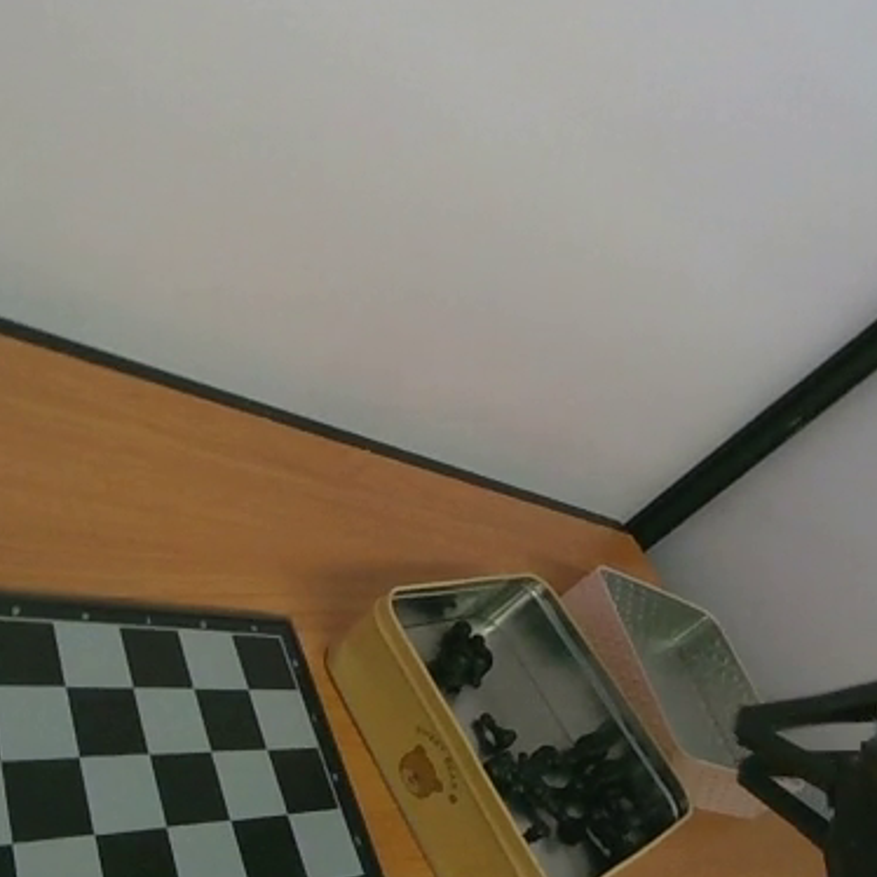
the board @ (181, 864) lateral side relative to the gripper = left
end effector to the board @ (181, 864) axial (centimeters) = 18.6
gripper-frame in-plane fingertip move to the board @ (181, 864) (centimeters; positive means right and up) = (-8.6, -22.1)
